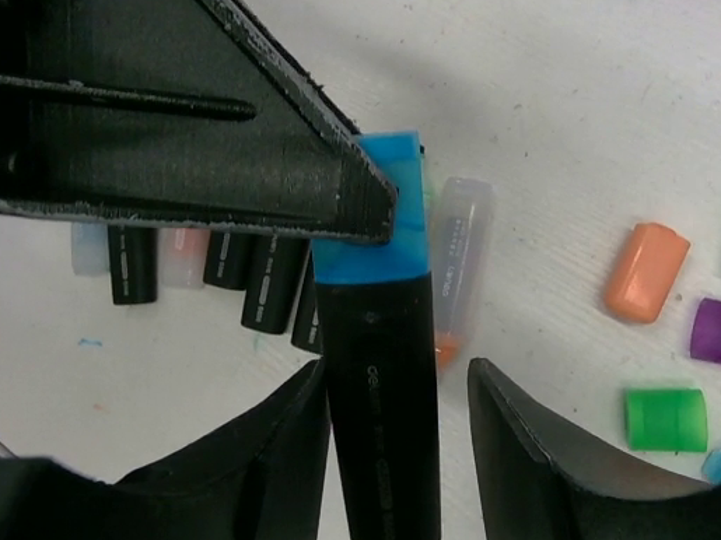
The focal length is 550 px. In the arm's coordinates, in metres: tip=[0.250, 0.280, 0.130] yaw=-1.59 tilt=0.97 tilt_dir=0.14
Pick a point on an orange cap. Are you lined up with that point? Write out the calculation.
Orange cap: at (653, 255)
Spot straight below the gripper: (399, 347)
Gap right in the image ≈ 0.084 m
Gap up in the image ≈ 0.035 m
Image right, in the arm's axes = (cos(yaw), sin(yaw)) = (cos(-1.59), sin(-1.59)) = (-0.019, -1.000)
Image up, in the arm's axes = (-sin(yaw), cos(yaw)) = (1.000, -0.019)
Move = gap right * image right + gap up * image up = 0.084 * (-0.019, -1.000) + 0.035 * (1.000, -0.019) = (0.033, -0.085) m
Goal = tip + move = (0.250, 0.280) + (0.033, -0.085) = (0.283, 0.195) m
Length of the move = sqrt(0.033^2 + (-0.085)^2) = 0.091 m
Lined up (within 0.02 m)? 0.091 >= 0.02, so no
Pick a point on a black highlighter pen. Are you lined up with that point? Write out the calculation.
Black highlighter pen: at (373, 290)
Spot straight below the gripper: (399, 347)
Gap right in the image ≈ 0.001 m
Gap up in the image ≈ 0.014 m
Image right, in the arm's axes = (cos(yaw), sin(yaw)) = (cos(-1.59), sin(-1.59)) = (-0.019, -1.000)
Image up, in the arm's axes = (-sin(yaw), cos(yaw)) = (1.000, -0.019)
Move = gap right * image right + gap up * image up = 0.001 * (-0.019, -1.000) + 0.014 * (1.000, -0.019) = (0.014, -0.001) m
Goal = tip + move = (0.250, 0.280) + (0.014, -0.001) = (0.264, 0.279) m
Length of the move = sqrt(0.014^2 + (-0.001)^2) = 0.014 m
Lined up (within 0.02 m)? 0.014 < 0.02, so yes
